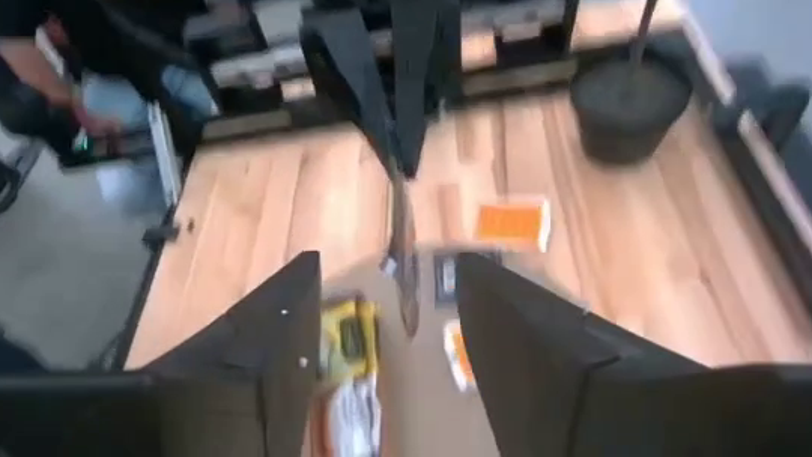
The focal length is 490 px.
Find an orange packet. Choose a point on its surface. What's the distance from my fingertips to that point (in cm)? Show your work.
Where the fingertips would meet: pixel (394, 272), depth ≈ 10.9 cm
Orange packet: pixel (513, 224), depth ≈ 56.1 cm
Forward = object depth − fingertip depth = 56.1 − 10.9 = 45.2 cm
Right of the fingertips ≈ 18.1 cm
Down from the fingertips ≈ 2.2 cm
Distance = √(forward² + right² + down²) = √(45.2² + 18.1² + 2.2²) = 48.7 cm
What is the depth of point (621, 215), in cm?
53.4
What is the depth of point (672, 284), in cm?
47.6
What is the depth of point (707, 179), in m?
0.529
